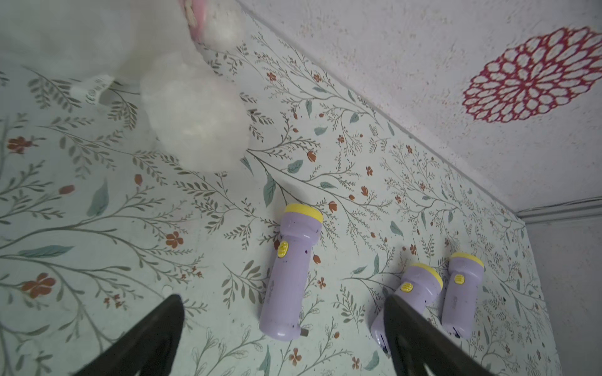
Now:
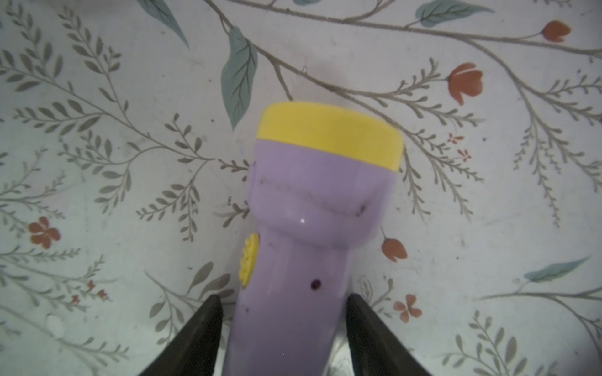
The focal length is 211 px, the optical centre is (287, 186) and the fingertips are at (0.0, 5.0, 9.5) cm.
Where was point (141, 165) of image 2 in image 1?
[228, 215]
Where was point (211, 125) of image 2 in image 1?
[258, 204]
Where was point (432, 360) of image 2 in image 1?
[330, 305]
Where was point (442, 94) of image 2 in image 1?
[327, 208]
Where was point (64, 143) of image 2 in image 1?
[195, 199]
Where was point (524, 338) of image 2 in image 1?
[354, 295]
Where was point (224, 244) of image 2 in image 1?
[259, 252]
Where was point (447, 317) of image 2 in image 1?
[333, 286]
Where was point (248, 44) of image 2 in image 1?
[273, 180]
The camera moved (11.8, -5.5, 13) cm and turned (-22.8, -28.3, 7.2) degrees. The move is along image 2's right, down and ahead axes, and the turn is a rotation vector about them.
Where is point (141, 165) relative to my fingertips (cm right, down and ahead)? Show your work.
Match in image 1: (228, 215)
Lens distortion: small
Corrected for the turn = (228, 215) rotated by (22.8, 28.3, -7.2) degrees = (334, 129)
Shift in x = 334 − 141 = 193 px
Pixels from centre = 334 − 287 = 47 px
Depth = (focal length × move right − pixels from centre × move ahead) / shift = (211 × 11.8 − 47 × 13) / 193 = (2489.8 − 611) / 193 = 1878.8 / 193 = 9.7 cm
Right of the camera = (x − centre x) × depth / focal length = (141 − 287) × 9.7 / 211 = -6.7 cm
Down from the camera = (y − centre y) × depth / focal length = (165 − 186) × 9.7 / 211 = -1.0 cm
From the fingertips = (right, down, depth) − fingertips = (-6.7, -1.0, 9.7) − (0.0, 5.0, 9.5) = (-6.7, -6.0, 0.2) cm
Would the fingertips close on that exact spot? no
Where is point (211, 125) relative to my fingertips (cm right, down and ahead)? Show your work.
Match in image 1: (258, 204)
Lens distortion: small
Corrected for the turn = (258, 204) rotated by (22.8, 28.3, -7.2) degrees = (365, 111)
Shift in x = 365 − 211 = 154 px
Pixels from centre = 365 − 287 = 78 px
Depth = (focal length × move right − pixels from centre × move ahead) / shift = (211 × 11.8 − 78 × 13) / 154 = (2489.8 − 1014) / 154 = 1475.8 / 154 = 9.6 cm
Right of the camera ≈ -3.4 cm
Down from the camera ≈ -2.6 cm
From the fingertips = (right, down, depth) − fingertips = (-3.4, -2.6, 9.6) − (0.0, 5.0, 9.5) = (-3.4, -7.6, 0.1) cm
Would the fingertips close on that exact spot? no
